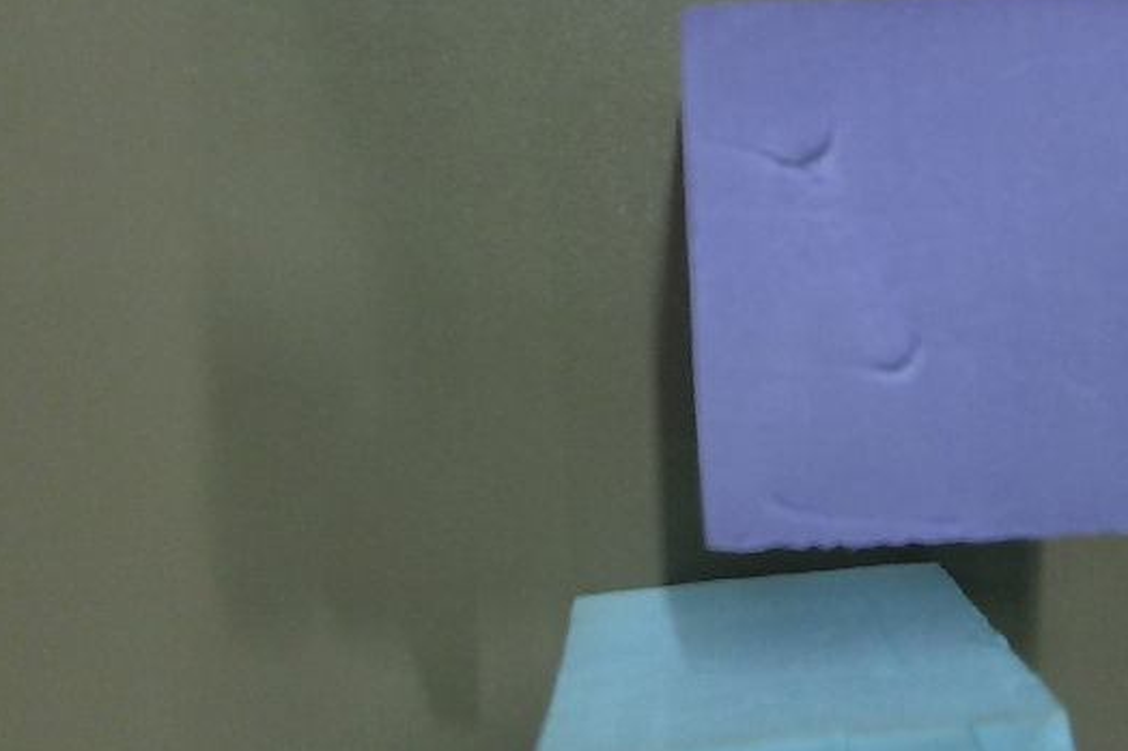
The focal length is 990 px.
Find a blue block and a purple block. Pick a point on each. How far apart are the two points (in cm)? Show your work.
Blue block: at (864, 670), depth: about 12.4 cm
Purple block: at (969, 276), depth: about 10.8 cm
Offset across the image: about 5.0 cm
Depth offset = 12.4 - 10.8 = 1.6 cm
Distance = sqrt(offset across the image^2 + depth offset^2) = sqrt(5.0^2 + 1.6^2) = 5.2 cm
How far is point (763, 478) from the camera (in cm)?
10.9
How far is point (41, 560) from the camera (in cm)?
16.8
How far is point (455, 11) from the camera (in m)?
0.17
